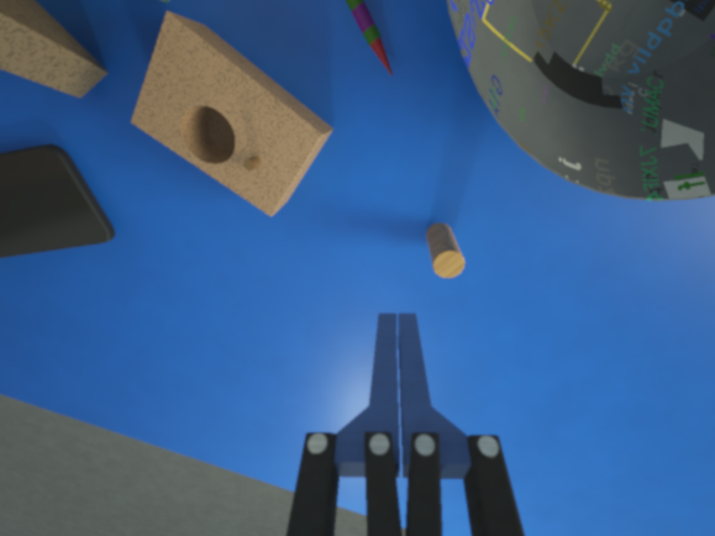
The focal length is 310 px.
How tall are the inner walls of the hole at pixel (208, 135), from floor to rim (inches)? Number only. 1.1
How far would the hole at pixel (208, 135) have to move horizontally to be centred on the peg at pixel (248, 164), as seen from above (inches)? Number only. 1.1
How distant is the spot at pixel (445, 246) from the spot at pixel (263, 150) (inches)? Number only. 4.7
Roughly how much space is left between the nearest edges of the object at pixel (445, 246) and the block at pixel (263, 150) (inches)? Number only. 3.7
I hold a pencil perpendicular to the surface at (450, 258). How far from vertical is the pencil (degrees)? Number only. 1
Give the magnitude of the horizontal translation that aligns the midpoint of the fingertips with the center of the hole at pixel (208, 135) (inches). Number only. 4.7
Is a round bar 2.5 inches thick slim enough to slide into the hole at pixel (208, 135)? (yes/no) No
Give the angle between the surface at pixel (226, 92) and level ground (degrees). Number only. 0
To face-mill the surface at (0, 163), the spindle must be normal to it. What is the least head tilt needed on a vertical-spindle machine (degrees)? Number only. 1
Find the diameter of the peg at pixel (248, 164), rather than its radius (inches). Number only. 0.2
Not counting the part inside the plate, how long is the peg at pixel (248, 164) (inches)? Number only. 0.4
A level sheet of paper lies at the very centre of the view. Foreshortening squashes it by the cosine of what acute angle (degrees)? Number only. 30
